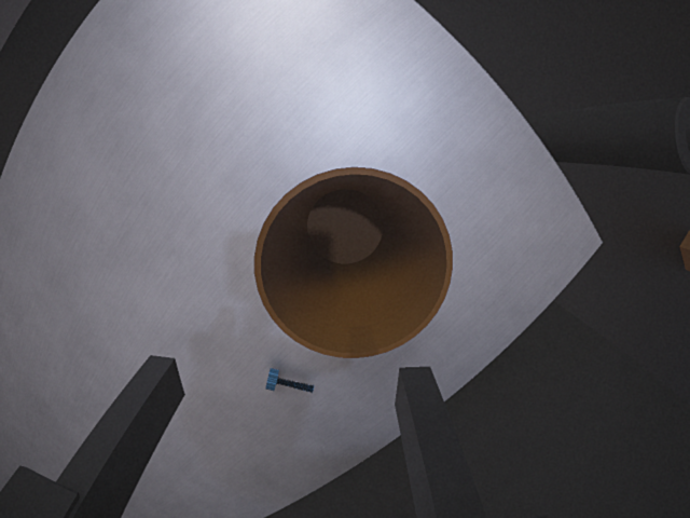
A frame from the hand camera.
the bolt seen at x=286, y=382 distance from lens: 27.1 cm
farther one between the cup seen at x=353, y=262 and the spot at x=368, y=454: the spot at x=368, y=454
the spot at x=387, y=56 camera depth: 21.5 cm
